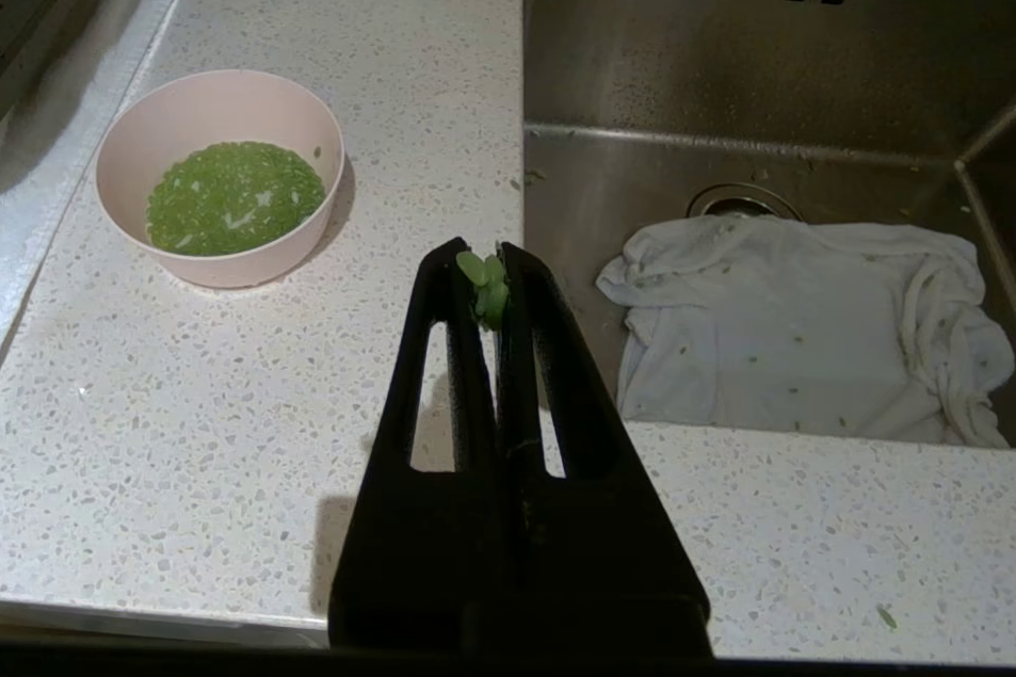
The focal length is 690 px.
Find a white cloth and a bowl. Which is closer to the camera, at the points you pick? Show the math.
White cloth: at (811, 328), depth: about 54.5 cm
Bowl: at (232, 105), depth: about 36.6 cm
Depths: 36.6 < 54.5
Closer: bowl
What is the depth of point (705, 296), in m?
0.554
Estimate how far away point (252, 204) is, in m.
0.358
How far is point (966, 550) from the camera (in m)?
0.293
